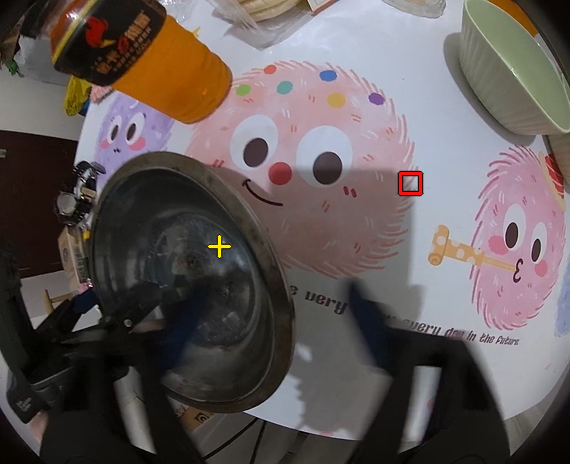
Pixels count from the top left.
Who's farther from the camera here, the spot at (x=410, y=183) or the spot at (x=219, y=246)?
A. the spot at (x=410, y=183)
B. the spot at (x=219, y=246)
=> B
